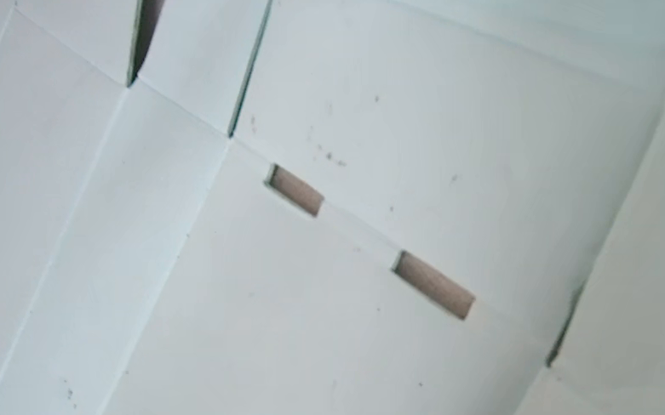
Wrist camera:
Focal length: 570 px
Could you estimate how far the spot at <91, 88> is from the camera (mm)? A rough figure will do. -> 204 millimetres
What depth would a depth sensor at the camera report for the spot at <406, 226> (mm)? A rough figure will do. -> 112 millimetres
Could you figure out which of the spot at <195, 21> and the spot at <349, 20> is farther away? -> the spot at <195, 21>
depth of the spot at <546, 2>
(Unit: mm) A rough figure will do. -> 103 millimetres
